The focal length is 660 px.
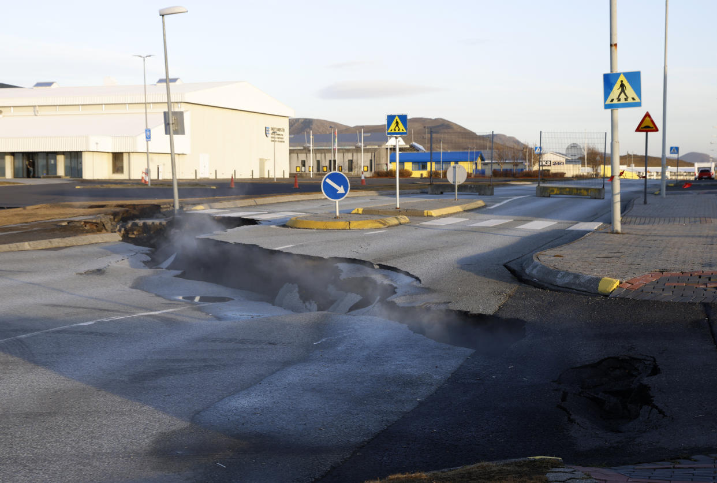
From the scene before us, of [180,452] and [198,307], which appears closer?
[180,452]

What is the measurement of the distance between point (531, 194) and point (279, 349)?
28535mm

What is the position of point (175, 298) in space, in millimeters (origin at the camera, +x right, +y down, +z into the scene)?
(-2524, 791, 9086)

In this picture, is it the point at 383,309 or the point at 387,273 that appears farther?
the point at 387,273

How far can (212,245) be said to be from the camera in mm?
13414

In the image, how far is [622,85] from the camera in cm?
1216

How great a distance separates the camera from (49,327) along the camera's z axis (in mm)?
7051

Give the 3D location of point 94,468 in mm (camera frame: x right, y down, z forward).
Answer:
(-1495, 1289, 3742)

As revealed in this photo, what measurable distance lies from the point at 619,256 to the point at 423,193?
976 inches

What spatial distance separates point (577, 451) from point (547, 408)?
698 mm

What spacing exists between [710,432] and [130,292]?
24.9 feet

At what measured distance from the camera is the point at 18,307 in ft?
26.4

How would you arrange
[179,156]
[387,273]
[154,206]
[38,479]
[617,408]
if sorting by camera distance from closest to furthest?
[38,479] < [617,408] < [387,273] < [154,206] < [179,156]

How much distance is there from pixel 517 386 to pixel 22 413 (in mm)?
3587

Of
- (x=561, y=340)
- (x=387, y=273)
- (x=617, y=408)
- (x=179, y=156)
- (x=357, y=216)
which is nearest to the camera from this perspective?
(x=617, y=408)

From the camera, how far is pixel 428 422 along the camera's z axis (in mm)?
4398

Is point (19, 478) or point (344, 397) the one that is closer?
point (19, 478)

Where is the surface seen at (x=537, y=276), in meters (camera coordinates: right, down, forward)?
(2.51, 0.49, 9.25)

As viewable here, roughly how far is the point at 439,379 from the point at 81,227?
13.3 m

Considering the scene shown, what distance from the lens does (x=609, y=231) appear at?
13.9 metres

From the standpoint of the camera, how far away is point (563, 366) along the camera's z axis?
5.50m

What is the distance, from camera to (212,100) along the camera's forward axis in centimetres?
7419

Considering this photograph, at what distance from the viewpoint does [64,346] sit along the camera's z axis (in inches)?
248
